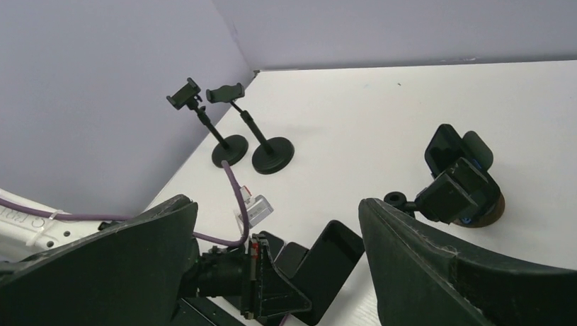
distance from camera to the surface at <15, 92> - 63.2 cm
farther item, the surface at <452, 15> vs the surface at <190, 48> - The surface at <190, 48>
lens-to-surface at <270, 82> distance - 102.7 cm
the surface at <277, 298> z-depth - 41.2 cm
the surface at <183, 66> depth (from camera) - 92.8 cm
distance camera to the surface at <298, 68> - 102.1 cm
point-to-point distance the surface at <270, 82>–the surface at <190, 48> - 27.1 cm
